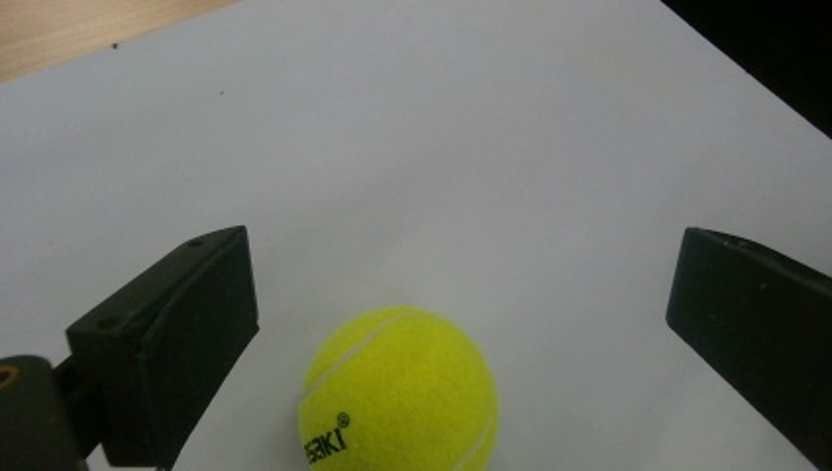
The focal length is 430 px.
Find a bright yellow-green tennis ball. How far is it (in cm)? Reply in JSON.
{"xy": [397, 409], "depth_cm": 11.4}
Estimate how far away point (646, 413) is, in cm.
20.6
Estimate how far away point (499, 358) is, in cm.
19.8
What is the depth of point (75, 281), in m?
0.165
